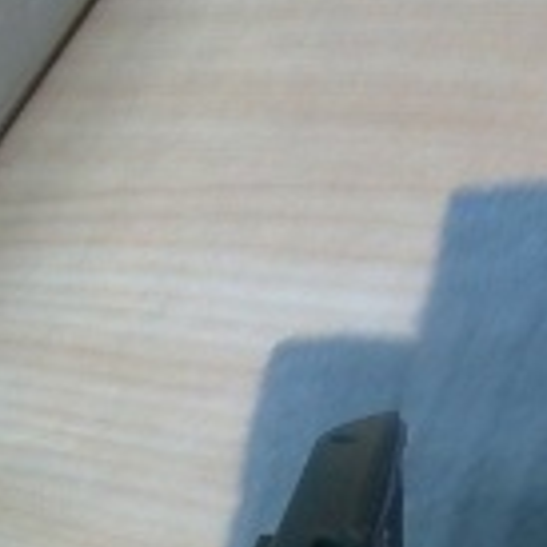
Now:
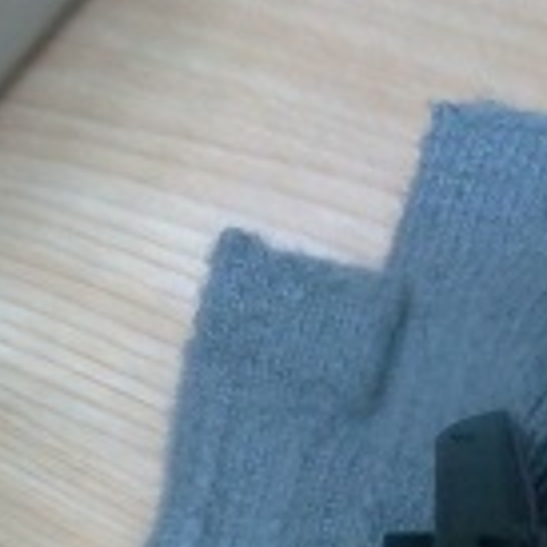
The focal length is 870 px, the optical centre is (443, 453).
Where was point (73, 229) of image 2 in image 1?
[35, 301]
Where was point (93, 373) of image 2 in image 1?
[64, 426]
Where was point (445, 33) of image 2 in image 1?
[365, 42]
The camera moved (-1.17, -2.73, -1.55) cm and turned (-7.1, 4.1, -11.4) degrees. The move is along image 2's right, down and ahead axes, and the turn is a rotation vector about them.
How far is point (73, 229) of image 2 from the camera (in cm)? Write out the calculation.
Same point in image 1: (35, 301)
Lens distortion: small
With the camera's turn undone = (35, 301) rotated by (7.1, -4.1, 11.4) degrees = (-8, 88)
Disparity in y = 88 − 229 = -141 px
Pixels from centre = 88 − 453 = -365 px
Depth = (focal length × move down − pixels from centre × move ahead) ÷ disparity = (870 × (-2.73) − (-365) × (-1.55)) ÷ (-141) = (-2375.1 − 565.75) ÷ (-141) = -2940.85 ÷ (-141) = 20.9 cm
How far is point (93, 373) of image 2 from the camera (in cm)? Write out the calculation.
Same point in image 1: (64, 426)
Lens distortion: small
With the camera's turn undone = (64, 426) rotated by (7.1, -4.1, 11.4) degrees = (5, 230)
Disparity in y = 230 − 373 = -143 px
Pixels from centre = 230 − 453 = -223 px
Depth = (focal length × move down − pixels from centre × move ahead) ÷ disparity = (870 × (-2.73) − (-223) × (-1.55)) ÷ (-143) = (-2375.1 − 345.65) ÷ (-143) = -2720.75 ÷ (-143) = 19.0 cm
